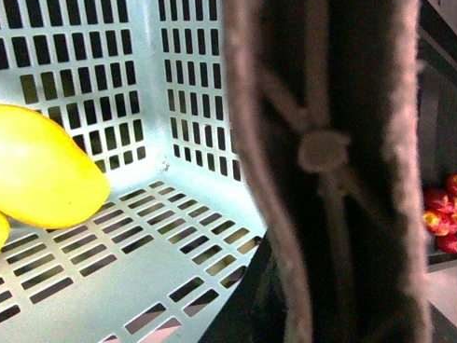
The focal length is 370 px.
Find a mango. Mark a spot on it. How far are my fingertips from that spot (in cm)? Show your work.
Where the fingertips would meet: pixel (306, 202), depth ≈ 10.2 cm
Mango: pixel (33, 165), depth ≈ 22.2 cm
Forward = object depth - fingertip depth = 22.2 - 10.2 = 12.0 cm
Right of the fingertips ≈ -15.4 cm
Down from the fingertips ≈ 0.4 cm
Straight-line distance = √(forward² + right² + down²) = √(12.0² + (-15.4)² + 0.4²) = 19.5 cm
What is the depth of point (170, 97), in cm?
33.7
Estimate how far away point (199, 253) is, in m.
0.269
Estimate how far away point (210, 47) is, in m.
0.306
